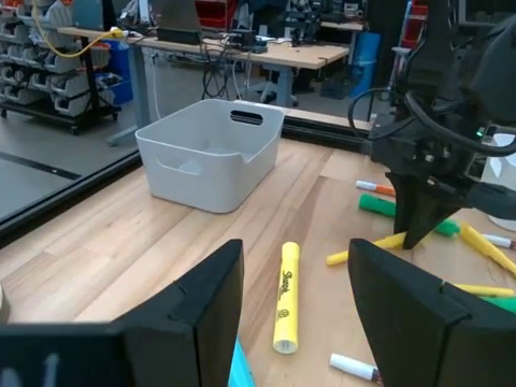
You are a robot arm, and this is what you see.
Prompt: Scanning the camera image from right to left, does the yellow Sharpie-labelled marker at (391, 241) show up later than the gripper?
Response: No

Prompt: If you slide a sheet of paper up over the printed photo from its bottom edge, which of the yellow Sharpie-labelled marker at (391, 241) or the white cap at (344, 363) gets hidden first?
Response: The white cap

Prompt: If this were one lens of a stereo pair, which would show the smaller disparity between left and right images: the white cap at (344, 363) or the yellow Sharpie-labelled marker at (391, 241)?
Response: The yellow Sharpie-labelled marker

Prompt: Imagine arms parked at each side of the frame. Which arm, left or right, would need to stretch less to reach the yellow Sharpie-labelled marker at (391, 241)?
Response: Right

Prompt: Suppose a sheet of paper hides the photo's right half. Would most of the white cap at (344, 363) be hidden?
Response: Yes

Prompt: With one ping from a sonar on the camera, would it pick up the echo off the white cap at (344, 363) after the one off the yellow Sharpie-labelled marker at (391, 241)?
Response: No

